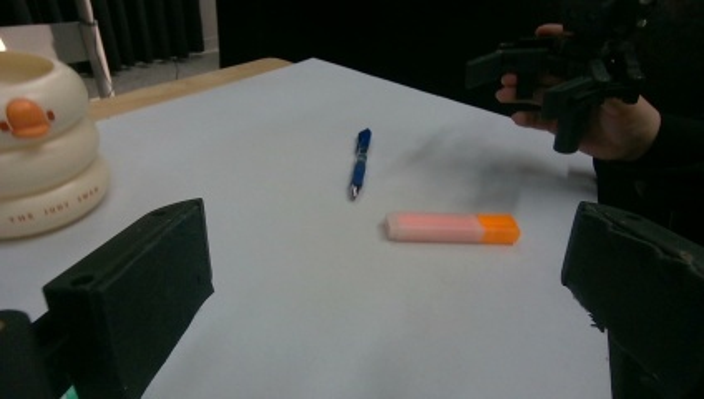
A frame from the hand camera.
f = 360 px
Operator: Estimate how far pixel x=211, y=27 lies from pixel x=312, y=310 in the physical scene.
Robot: About 286.8 cm
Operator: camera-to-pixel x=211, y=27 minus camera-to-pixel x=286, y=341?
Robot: About 237.2 cm
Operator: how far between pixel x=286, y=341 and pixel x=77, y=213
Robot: About 17.8 cm
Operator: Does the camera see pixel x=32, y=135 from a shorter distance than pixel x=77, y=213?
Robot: Yes
